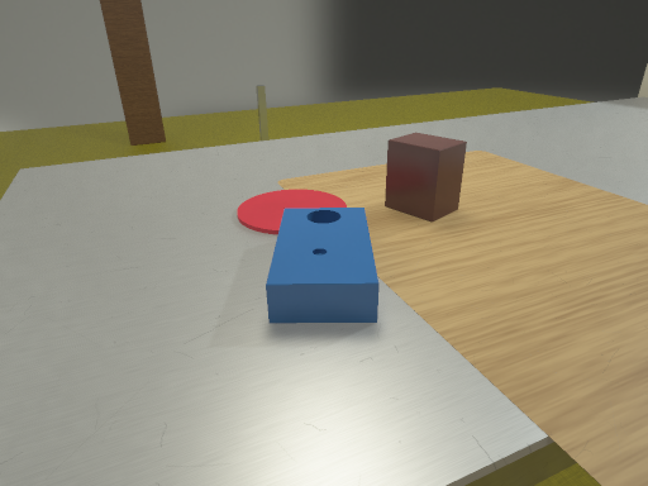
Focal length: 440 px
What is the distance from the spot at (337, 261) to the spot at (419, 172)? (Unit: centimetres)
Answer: 15 cm.
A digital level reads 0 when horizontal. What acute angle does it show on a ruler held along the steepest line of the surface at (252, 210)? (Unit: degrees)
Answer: 0°.
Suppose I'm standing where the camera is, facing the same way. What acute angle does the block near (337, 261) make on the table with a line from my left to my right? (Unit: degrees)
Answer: 89°.
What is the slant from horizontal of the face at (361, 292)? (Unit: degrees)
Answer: 90°.
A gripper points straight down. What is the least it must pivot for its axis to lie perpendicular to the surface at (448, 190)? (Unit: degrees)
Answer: 90°.
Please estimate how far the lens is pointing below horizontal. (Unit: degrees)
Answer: 27°.
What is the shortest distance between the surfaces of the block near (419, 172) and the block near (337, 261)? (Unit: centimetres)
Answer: 6 cm.
